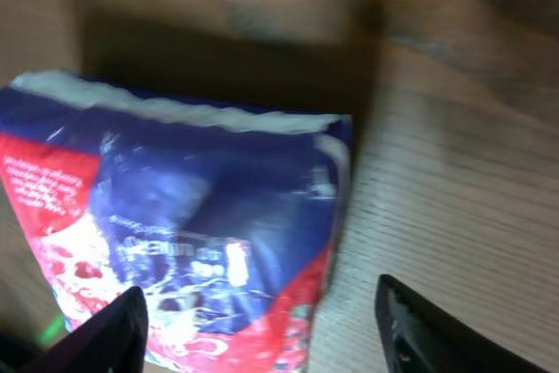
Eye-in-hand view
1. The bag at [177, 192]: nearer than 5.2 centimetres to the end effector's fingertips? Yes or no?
yes
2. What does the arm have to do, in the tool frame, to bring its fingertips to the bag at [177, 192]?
left by 2.0 centimetres; up by 3.2 centimetres; forward by 1.0 centimetres
